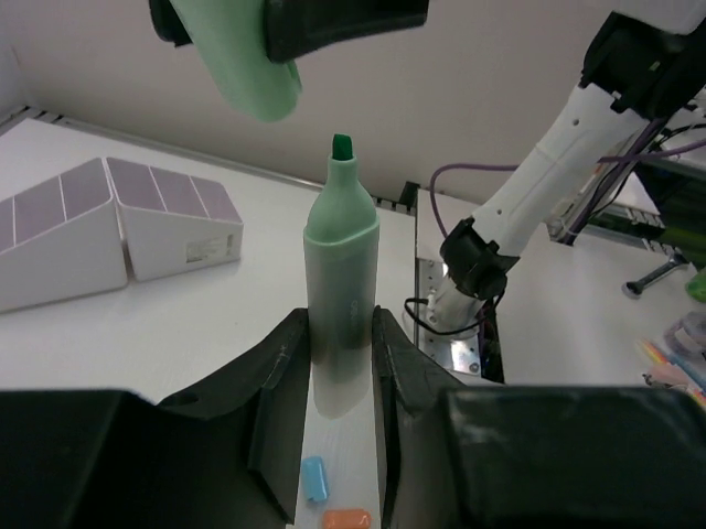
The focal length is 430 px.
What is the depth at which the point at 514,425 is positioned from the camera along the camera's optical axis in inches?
1.26

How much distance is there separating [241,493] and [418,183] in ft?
2.686

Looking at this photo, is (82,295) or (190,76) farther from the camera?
(190,76)

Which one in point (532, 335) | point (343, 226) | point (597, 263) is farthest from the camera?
point (597, 263)

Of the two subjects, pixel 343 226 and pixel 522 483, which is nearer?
pixel 522 483

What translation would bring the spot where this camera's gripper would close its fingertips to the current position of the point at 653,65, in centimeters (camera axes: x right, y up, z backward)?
(26.0, 19.1, -21.4)

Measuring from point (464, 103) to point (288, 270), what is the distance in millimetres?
411

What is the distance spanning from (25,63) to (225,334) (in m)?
0.646

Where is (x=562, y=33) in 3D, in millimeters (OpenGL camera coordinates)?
(307, 352, -634)

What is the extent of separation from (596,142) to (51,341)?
61.1cm

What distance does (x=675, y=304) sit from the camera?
79.1cm

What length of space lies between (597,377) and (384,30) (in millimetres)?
648

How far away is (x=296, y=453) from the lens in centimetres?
11.6

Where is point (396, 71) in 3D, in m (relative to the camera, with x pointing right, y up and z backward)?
(0.066, 0.324, -0.698)

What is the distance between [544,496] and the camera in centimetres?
2.9

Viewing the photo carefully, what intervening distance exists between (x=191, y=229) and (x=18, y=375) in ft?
0.768

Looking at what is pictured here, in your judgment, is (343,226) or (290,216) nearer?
(343,226)

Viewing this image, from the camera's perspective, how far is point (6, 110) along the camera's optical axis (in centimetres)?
74.6

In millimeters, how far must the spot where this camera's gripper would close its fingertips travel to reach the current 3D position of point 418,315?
481

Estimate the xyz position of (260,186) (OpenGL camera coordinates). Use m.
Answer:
(-0.165, 0.144, -0.745)

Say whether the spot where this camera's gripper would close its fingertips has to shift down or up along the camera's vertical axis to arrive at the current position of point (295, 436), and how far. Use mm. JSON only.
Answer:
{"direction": "down", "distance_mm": 28}

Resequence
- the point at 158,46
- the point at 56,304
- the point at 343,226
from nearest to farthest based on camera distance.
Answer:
the point at 343,226, the point at 56,304, the point at 158,46

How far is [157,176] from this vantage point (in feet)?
1.766

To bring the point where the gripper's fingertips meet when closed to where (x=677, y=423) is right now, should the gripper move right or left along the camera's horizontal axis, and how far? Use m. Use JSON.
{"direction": "right", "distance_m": 0.030}

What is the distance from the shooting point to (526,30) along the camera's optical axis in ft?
2.088

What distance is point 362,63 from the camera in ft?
2.281

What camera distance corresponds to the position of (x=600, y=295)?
2.485 feet
